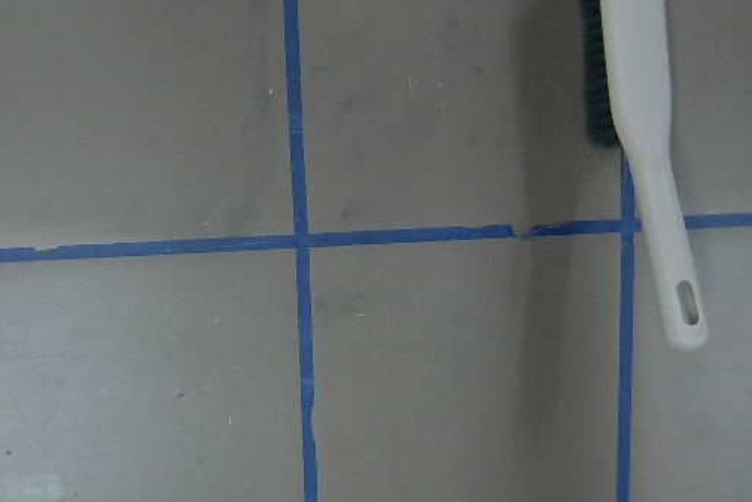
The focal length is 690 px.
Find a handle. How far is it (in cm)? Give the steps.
Location: (664, 224)
Opposite edges: (651, 159), (690, 349)
Span in pixels = sqrt((690 - 651)**2 + (349 - 159)**2) = 194 px
True span ~ 12.1 cm
Distance = focal length * true span / span in pixels = 690 * 12.1 / 194 = 43.0 cm
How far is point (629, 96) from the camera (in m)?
0.439
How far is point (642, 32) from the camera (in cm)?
43.7
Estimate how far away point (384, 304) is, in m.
0.503
